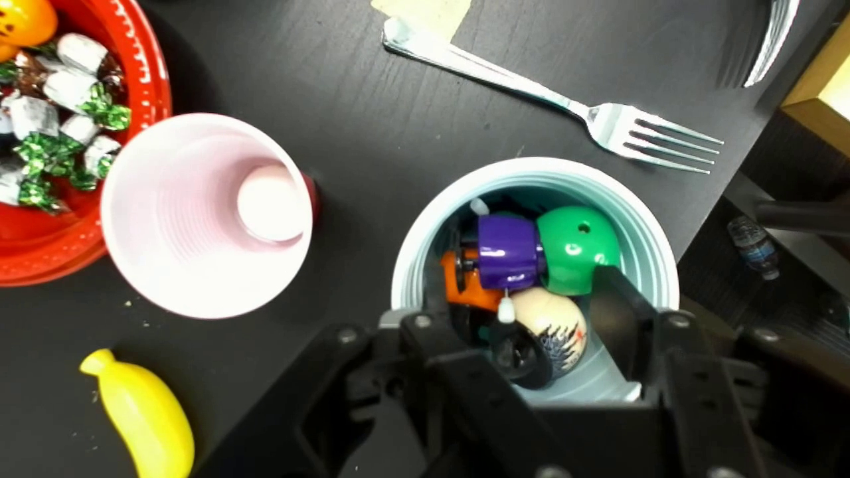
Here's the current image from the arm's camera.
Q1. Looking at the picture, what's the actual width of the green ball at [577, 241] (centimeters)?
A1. It measures about 2.6 centimeters.

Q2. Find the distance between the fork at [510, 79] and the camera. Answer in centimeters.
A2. 27.2 centimeters.

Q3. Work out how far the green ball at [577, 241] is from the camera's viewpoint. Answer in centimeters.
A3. Somewhere near 17.1 centimeters.

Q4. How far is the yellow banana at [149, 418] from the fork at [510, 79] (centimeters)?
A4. Roughly 27.6 centimeters in a straight line.

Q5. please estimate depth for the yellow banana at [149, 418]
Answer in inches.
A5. The depth is 10.7 inches.

